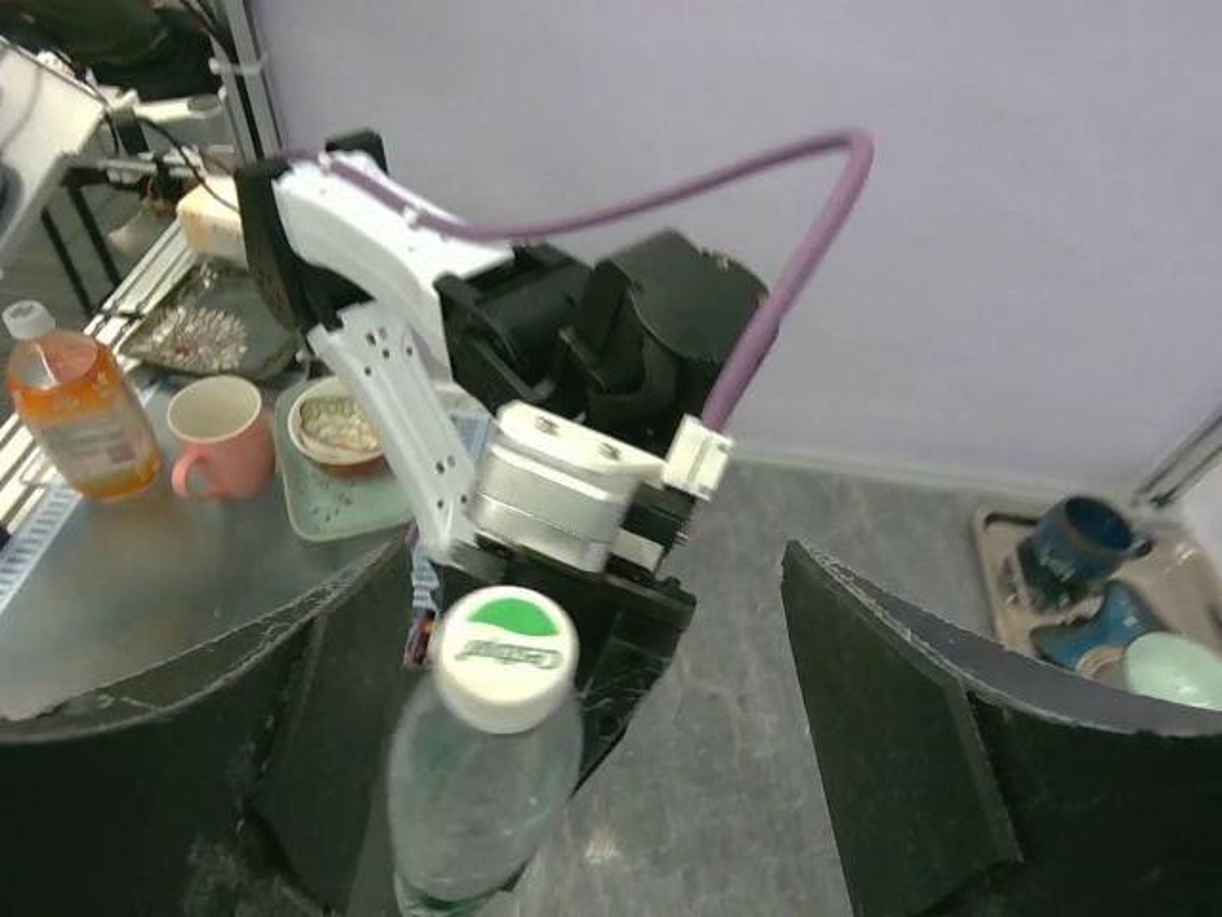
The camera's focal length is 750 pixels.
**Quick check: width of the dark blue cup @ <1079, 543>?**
11.8 centimeters

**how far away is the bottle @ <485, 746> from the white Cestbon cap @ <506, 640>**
2.8 centimeters

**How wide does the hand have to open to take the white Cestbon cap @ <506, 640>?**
3.3 centimeters

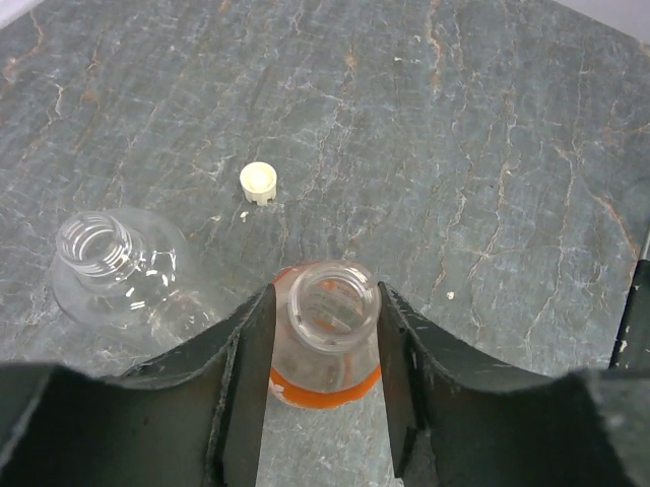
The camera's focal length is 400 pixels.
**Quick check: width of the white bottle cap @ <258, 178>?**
3.1 centimeters

